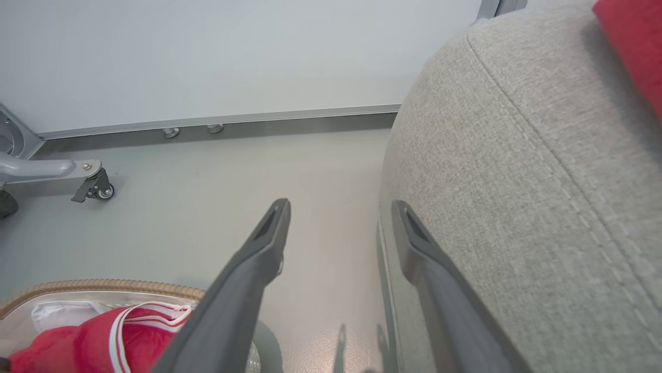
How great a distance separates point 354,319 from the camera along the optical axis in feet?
1.189

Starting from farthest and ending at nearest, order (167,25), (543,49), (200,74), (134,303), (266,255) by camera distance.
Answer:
(200,74)
(167,25)
(134,303)
(543,49)
(266,255)

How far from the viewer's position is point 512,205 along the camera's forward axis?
0.362ft

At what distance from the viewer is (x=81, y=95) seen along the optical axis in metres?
0.486

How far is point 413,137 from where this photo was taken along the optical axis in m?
0.195

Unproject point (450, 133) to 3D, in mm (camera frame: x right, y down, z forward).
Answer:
(74, -32, 156)

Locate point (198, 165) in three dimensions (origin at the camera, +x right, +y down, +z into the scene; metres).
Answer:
(-0.299, -0.047, 0.571)

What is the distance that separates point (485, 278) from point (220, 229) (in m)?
0.449

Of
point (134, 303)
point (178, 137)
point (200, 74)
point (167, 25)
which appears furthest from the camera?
point (178, 137)

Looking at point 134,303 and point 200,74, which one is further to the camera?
point 200,74

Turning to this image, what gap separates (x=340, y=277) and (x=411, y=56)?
1.336 ft

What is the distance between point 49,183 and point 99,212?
19.9 centimetres

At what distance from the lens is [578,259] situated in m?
0.086

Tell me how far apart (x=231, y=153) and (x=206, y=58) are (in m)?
0.208

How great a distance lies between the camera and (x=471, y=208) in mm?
128

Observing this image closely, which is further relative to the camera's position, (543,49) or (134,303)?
(134,303)

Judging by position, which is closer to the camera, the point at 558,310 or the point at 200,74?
the point at 558,310

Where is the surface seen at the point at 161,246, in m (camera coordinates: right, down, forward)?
(-0.307, 0.109, 0.453)

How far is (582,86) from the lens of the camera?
0.367 feet

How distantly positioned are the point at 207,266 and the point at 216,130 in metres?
0.352

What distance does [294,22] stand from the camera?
16.06 inches

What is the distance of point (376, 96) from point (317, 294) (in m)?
0.392

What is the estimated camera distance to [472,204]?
128 mm
